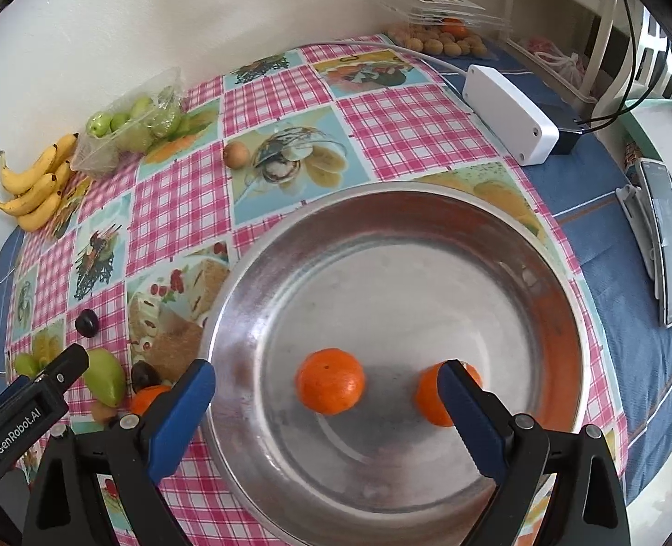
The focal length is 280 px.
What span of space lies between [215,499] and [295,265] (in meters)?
0.179

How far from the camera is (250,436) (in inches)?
5.69

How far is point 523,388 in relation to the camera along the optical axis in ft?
0.461

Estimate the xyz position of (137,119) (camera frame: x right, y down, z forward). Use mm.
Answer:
(-230, -185, 235)

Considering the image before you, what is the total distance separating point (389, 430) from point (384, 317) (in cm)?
7.1

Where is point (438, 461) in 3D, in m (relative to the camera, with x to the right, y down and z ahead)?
(0.064, 0.113, 0.136)

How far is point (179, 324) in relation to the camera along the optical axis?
0.191 metres

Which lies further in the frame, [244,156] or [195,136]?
[195,136]

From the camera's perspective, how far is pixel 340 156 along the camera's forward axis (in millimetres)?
230

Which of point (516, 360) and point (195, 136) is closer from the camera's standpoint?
point (516, 360)

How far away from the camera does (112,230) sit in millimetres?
244

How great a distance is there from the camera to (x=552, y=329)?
13.7cm

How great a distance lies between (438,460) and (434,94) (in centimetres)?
33.1

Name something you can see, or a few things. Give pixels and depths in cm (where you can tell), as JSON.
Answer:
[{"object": "phone", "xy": [667, 248]}, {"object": "steel bowl", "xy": [533, 262], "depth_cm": 14.6}, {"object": "white box", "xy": [510, 115], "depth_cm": 19.1}]

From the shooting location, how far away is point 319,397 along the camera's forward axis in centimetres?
13.4

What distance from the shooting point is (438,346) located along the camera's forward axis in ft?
0.535

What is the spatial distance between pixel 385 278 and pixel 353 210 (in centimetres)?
4.9

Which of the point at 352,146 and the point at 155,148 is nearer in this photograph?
the point at 352,146
